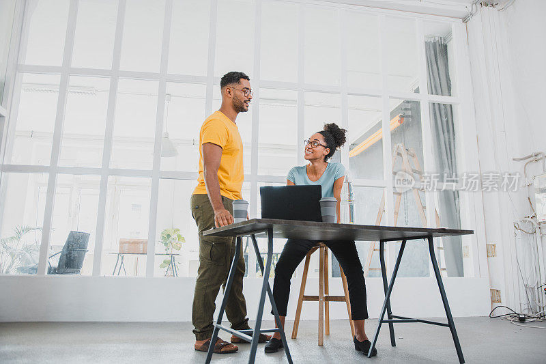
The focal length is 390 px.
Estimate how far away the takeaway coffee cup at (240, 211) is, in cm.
171.6
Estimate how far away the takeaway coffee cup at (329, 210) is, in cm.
178.0
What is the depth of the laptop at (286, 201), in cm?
202.5
